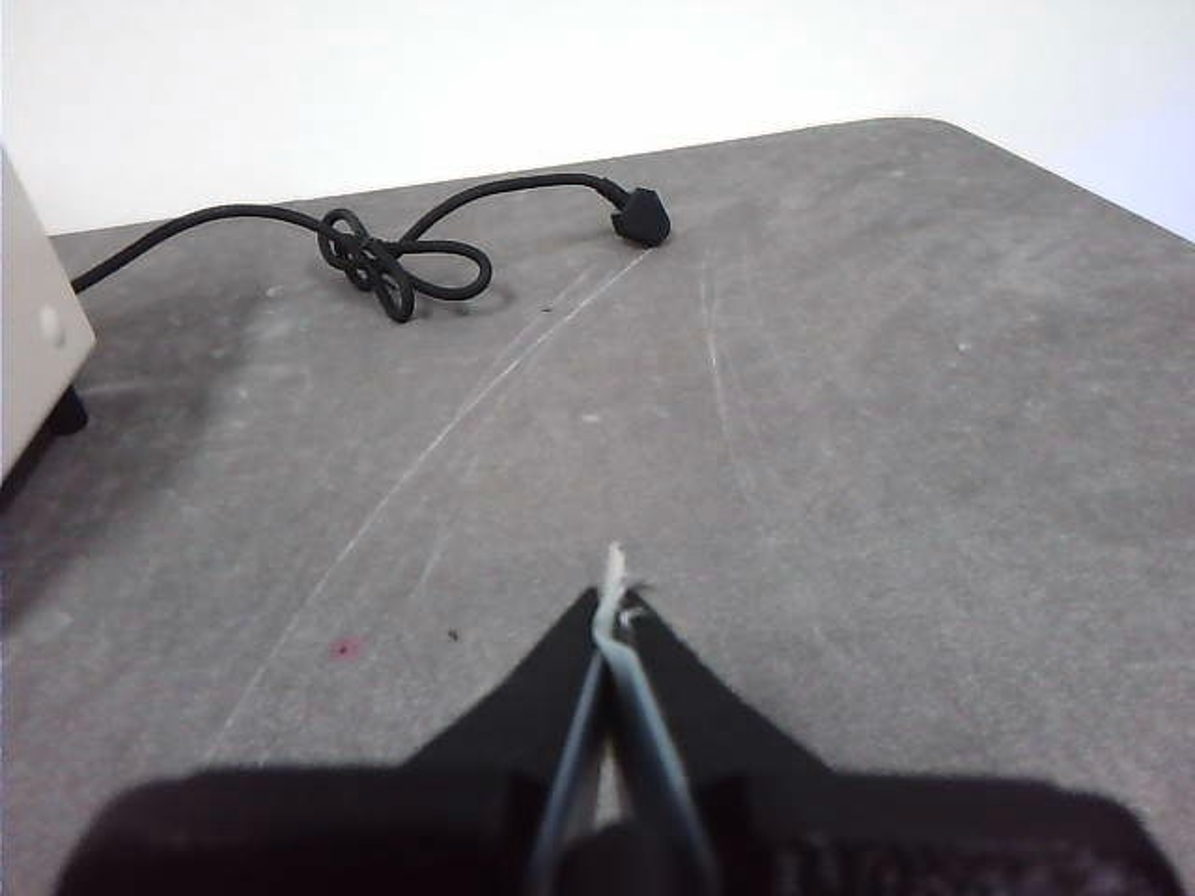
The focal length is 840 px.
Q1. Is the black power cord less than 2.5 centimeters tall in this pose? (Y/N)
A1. N.

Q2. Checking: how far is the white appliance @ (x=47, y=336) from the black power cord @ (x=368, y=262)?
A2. 16.8 centimeters.

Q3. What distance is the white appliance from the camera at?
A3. 38.3 centimeters.

